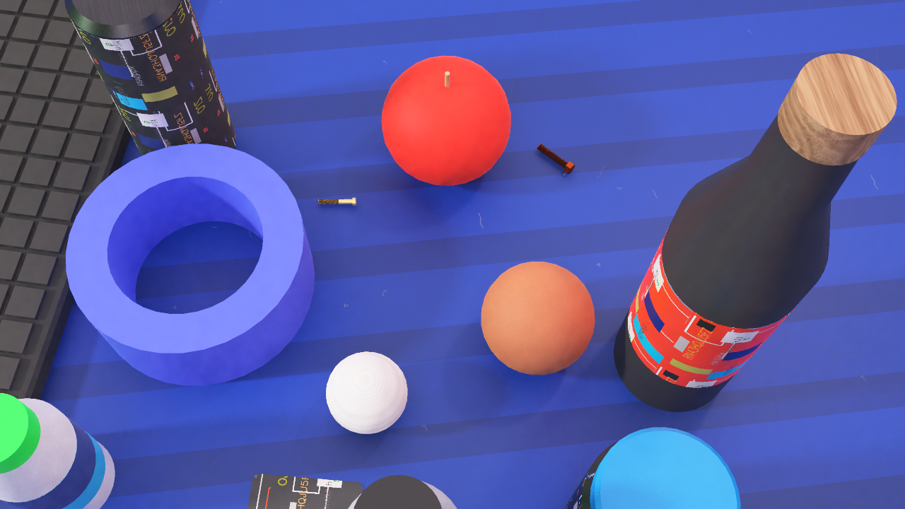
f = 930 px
* **point (901, 208) observed depth:** 20.8 inches
* **real distance the bottle at (750, 240) to point (124, 156):** 14.3 inches
* **the ball at (366, 392) depth estimate:** 17.1 inches
* **the can at (155, 71) → point (195, 20) length:** 1.3 inches
* **less depth (point (232, 169) vs the bottle at (750, 240)):** the bottle at (750, 240)
* **front-most of point (871, 25), the can at (155, 71):** the can at (155, 71)
* **point (195, 20) distance to camera:** 17.5 inches
* **depth of point (124, 156):** 21.1 inches
